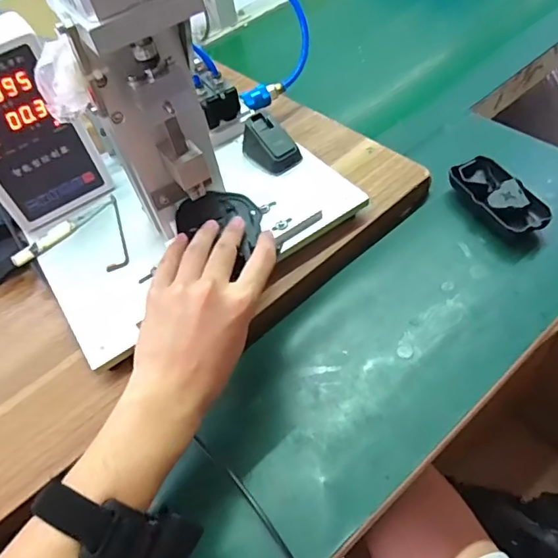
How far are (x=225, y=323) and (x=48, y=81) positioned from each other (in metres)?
0.202

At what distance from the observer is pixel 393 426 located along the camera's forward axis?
1.333ft

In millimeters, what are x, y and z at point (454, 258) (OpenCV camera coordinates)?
(177, -21, 499)

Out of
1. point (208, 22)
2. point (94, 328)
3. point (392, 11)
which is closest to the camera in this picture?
point (94, 328)

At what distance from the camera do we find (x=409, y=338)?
0.451 metres

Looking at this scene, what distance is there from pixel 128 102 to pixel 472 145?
42.2cm

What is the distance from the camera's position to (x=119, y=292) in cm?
46.3

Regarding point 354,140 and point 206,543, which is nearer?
point 206,543

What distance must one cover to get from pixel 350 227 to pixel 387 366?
6.14 inches

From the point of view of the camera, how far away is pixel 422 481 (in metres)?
0.494

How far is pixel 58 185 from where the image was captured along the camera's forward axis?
521 millimetres

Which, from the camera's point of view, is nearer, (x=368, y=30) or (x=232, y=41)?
(x=232, y=41)

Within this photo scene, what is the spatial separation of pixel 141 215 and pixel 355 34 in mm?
906

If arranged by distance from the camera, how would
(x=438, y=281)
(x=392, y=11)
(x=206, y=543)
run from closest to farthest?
(x=206, y=543), (x=438, y=281), (x=392, y=11)

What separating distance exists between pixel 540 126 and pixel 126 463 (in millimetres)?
1321

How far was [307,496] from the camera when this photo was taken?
1.252ft

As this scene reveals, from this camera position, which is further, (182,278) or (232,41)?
(232,41)

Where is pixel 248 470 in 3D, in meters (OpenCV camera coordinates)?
(-0.024, 0.153, 0.395)

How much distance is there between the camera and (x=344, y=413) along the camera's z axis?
416 millimetres

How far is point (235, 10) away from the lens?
2.862ft

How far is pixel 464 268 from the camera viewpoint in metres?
0.488

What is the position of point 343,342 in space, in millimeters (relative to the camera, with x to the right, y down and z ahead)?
(59, 59, 458)

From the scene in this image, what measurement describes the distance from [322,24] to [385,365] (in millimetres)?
1010
